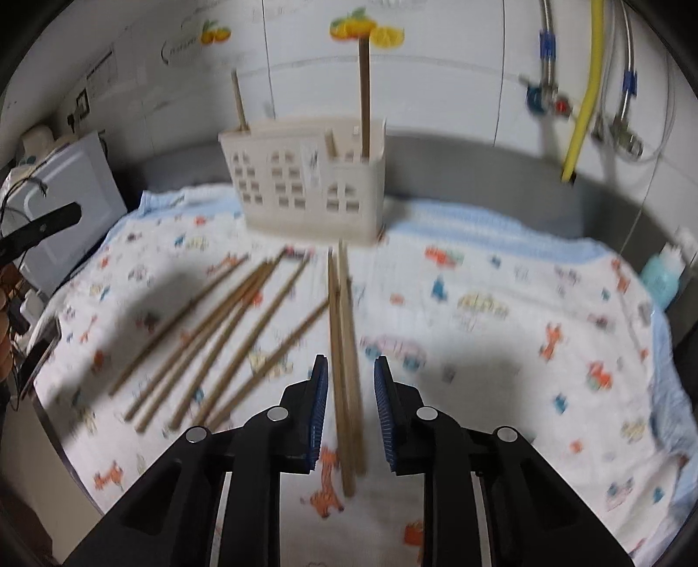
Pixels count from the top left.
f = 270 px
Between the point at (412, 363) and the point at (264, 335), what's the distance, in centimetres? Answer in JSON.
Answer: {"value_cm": 13.3}
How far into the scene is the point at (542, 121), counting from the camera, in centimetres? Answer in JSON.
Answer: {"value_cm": 23.8}
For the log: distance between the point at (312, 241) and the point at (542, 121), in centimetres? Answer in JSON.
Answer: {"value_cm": 37.0}
